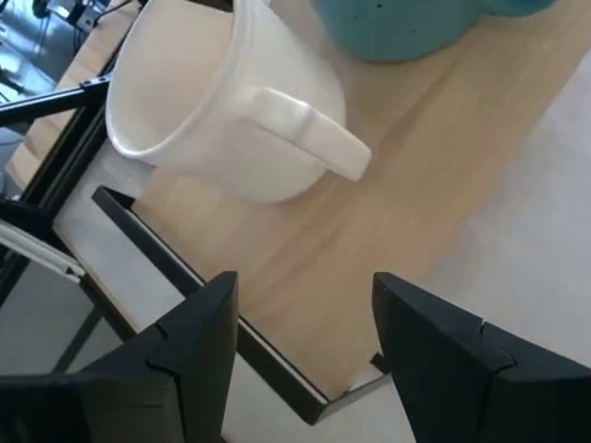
Between point (581, 352) and the white mug @ (218, 111), the more distant from the lens is point (581, 352).
The estimated depth of point (42, 101) from the camera is 45.6 centimeters.
The depth of point (581, 224) is 30.4 centimeters.
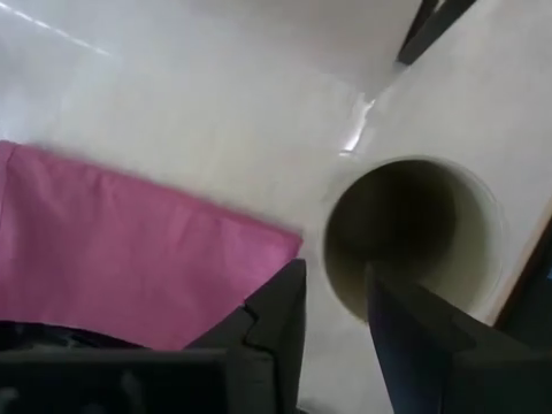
The estimated depth of point (424, 154) from the camera is 27.3 centimeters.
The depth of point (345, 382) is 30.2 centimeters.
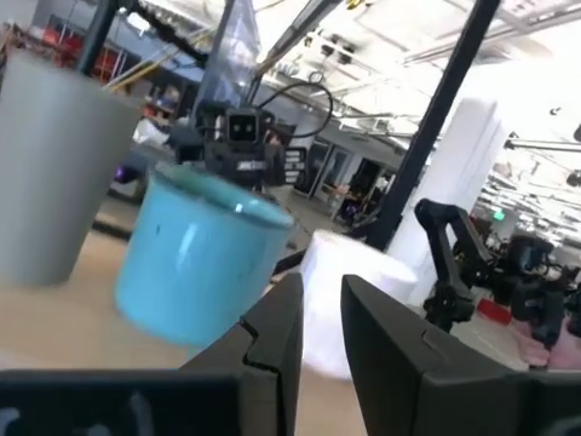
The estimated depth of the teal mug @ (206, 260) from the camera is 24.1 centimeters.
The depth of the cup @ (49, 170) is 23.1 centimeters.
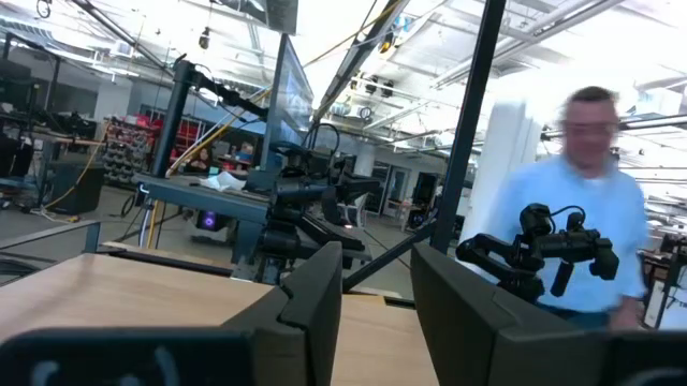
The estimated depth of point (253, 61) from the camera is 408.9 centimeters.
The depth of point (654, 20) is 280.7 centimeters.
